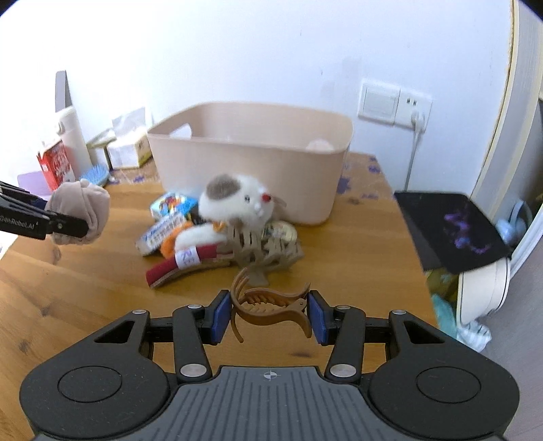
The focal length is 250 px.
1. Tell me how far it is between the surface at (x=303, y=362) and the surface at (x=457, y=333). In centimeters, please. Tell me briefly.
Taking depth into account, the surface at (x=303, y=362) and the surface at (x=457, y=333) are 44.3 centimeters apart.
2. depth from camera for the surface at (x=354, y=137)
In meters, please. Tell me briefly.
Along the camera's viewing axis, the surface at (x=354, y=137) is 0.527 meters out.
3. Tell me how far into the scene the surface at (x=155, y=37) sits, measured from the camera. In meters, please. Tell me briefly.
The depth of the surface at (x=155, y=37) is 0.398 meters.
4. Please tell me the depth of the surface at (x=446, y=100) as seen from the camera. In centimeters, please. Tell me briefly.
The range from the camera to the surface at (x=446, y=100) is 41.2 centimeters.
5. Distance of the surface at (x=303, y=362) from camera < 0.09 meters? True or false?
false
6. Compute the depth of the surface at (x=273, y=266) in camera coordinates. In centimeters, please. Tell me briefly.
From the lens, the surface at (x=273, y=266) is about 26.8 centimeters away.
